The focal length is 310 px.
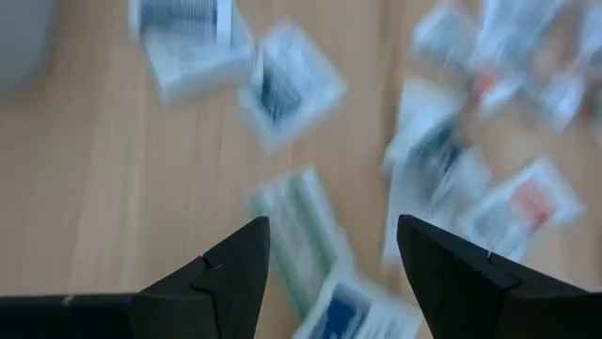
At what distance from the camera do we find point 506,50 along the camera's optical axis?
174 mm

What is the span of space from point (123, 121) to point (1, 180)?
5.7cm

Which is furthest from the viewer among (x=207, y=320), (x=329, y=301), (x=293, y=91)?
(x=293, y=91)

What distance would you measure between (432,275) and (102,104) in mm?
160

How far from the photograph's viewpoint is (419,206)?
0.149 m

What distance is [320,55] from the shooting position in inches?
6.51

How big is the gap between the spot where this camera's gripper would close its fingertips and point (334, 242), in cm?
3.7

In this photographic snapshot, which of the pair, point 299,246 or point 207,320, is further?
point 299,246

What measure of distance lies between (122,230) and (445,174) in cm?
15.4

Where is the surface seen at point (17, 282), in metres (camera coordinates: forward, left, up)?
(0.126, 0.120, -0.046)

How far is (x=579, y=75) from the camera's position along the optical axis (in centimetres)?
17.9

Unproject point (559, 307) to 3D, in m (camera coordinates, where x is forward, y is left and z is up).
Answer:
(0.047, -0.040, -0.021)

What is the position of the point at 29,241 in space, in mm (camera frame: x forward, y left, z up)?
(130, 118, -30)

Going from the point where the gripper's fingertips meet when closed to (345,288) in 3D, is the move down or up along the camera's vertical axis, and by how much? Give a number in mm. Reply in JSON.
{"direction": "down", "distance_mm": 34}

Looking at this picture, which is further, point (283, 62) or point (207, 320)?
point (283, 62)

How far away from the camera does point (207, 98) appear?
0.153m

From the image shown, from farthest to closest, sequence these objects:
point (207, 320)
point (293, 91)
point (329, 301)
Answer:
1. point (293, 91)
2. point (329, 301)
3. point (207, 320)

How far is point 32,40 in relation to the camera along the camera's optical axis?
0.132 metres

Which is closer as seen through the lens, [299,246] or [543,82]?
[299,246]

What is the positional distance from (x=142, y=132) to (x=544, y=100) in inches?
8.44

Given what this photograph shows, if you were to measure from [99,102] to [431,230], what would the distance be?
157mm

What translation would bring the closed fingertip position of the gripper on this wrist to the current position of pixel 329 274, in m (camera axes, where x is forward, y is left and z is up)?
(0.031, -0.002, -0.028)

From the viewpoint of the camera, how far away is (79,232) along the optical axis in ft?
0.436

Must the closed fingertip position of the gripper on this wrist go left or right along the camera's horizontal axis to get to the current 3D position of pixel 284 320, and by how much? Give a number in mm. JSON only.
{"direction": "left", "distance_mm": 19}

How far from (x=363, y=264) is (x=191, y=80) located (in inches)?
4.83

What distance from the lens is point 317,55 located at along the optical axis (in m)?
0.165

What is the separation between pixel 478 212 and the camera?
15.3 cm
